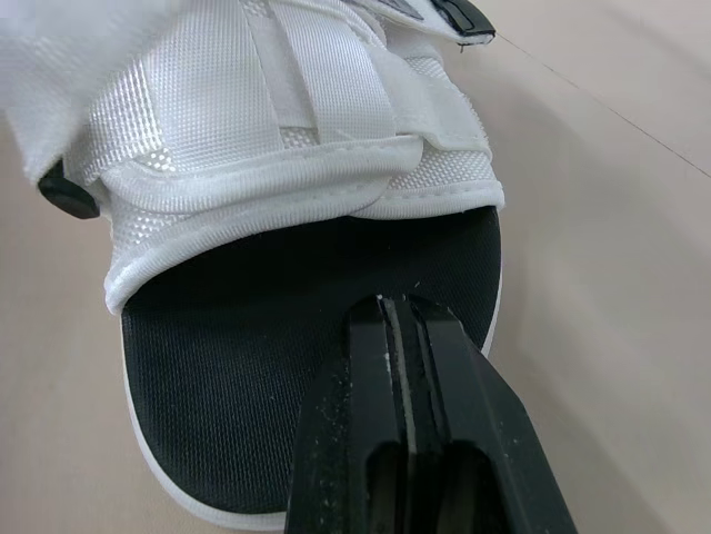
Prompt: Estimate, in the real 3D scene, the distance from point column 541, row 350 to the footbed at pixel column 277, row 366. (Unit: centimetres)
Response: 6.5 cm.

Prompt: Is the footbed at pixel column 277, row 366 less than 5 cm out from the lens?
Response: No.

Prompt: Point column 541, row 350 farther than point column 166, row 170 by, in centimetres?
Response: 2.8 cm.

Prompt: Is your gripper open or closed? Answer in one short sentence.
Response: My gripper is closed.

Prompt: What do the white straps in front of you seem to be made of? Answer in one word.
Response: Fabric

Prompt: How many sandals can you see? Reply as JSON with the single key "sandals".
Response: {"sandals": 1}

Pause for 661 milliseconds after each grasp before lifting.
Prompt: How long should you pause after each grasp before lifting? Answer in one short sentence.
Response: I should pause for 661 milliseconds.

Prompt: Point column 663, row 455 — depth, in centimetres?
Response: 9.7 cm.

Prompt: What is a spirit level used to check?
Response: Whether a surface is level or plumb

